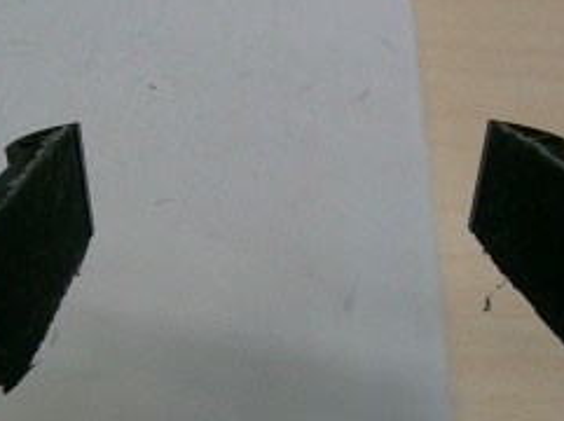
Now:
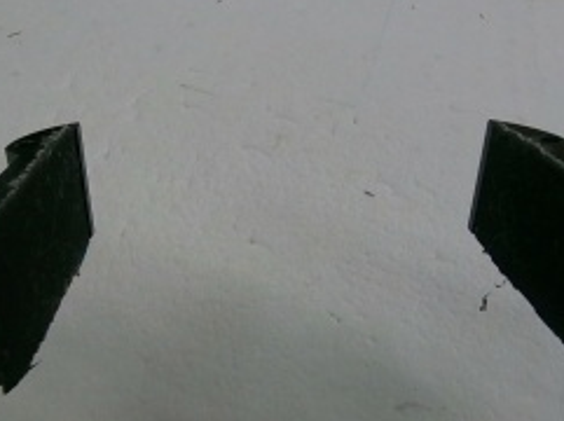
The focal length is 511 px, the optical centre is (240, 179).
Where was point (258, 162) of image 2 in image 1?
[69, 81]
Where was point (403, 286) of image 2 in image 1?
[170, 137]
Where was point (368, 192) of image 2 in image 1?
[152, 86]
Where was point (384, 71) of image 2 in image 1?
[176, 8]
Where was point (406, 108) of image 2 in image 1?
[189, 30]
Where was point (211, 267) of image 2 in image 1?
hidden
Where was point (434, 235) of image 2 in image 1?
[197, 104]
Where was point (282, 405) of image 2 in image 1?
hidden
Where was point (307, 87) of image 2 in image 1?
[114, 28]
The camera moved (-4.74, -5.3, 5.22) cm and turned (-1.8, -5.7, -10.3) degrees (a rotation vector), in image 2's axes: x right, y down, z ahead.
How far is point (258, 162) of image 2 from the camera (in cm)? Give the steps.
Match in image 1: (69, 81)
Lens distortion: small
With the camera's turn undone = (69, 81) rotated by (1.8, 5.7, 10.3) degrees = (144, 43)
Disparity in y = 43 − 162 = -119 px
Pixels from centre = 43 − 179 = -136 px
Depth = (focal length × move down − pixels from centre × move ahead) / disparity = (511 × (-5.3) − (-136) × 5.22) / (-119) = (-2708.3 − (-709.92)) / (-119) = -1998.38 / (-119) = 16.8 cm
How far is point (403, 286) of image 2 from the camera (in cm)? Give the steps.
Match in image 1: (170, 137)
Lens distortion: small
With the camera's turn undone = (170, 137) rotated by (1.8, 5.7, 10.3) degrees = (231, 114)
Disparity in x = 231 − 403 = -172 px
Pixels from centre = 231 − 240 = -9 px
Depth = (focal length × move right − pixels from centre × move ahead) / disparity = (511 × (-4.74) − (-9) × 5.22) / (-172) = (-2422.14 − (-46.98)) / (-172) = -2375.16 / (-172) = 13.8 cm
